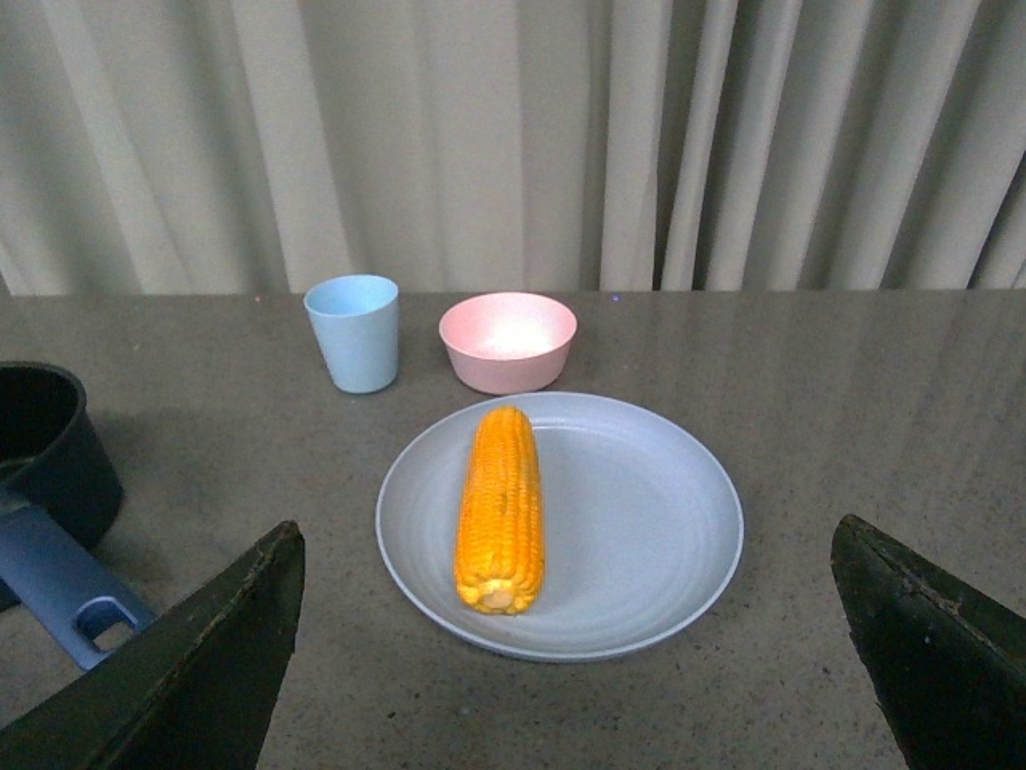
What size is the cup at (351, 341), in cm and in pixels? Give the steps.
Real size ≈ 10.0 cm
Edges: (351, 275), (351, 392)
Apparent size = 392 - 275 = 117 px
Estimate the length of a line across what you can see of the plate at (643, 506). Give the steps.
Real size ≈ 21.6 cm
Edges: (377, 527), (743, 527)
Apparent size = 743 - 377 = 366 px
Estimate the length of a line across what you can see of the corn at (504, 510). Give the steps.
Real size ≈ 4.7 cm
Edges: (460, 510), (542, 510)
Apparent size = 542 - 460 = 82 px
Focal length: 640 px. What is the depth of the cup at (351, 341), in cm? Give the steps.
Depth = focal length · real size / apparent size = 640 · 10.0 / 117 = 54.7 cm
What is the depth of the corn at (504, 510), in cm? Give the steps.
Depth = focal length · real size / apparent size = 640 · 4.7 / 82 = 36.7 cm
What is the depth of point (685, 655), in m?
0.337
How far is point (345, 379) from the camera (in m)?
0.535
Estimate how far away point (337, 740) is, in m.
0.303
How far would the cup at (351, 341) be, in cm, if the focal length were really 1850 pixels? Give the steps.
Depth = focal length · real size / apparent size = 1850 · 10.0 / 117 = 158.1 cm
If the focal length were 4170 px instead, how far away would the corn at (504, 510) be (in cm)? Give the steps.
Depth = focal length · real size / apparent size = 4170 · 4.7 / 82 = 239.0 cm
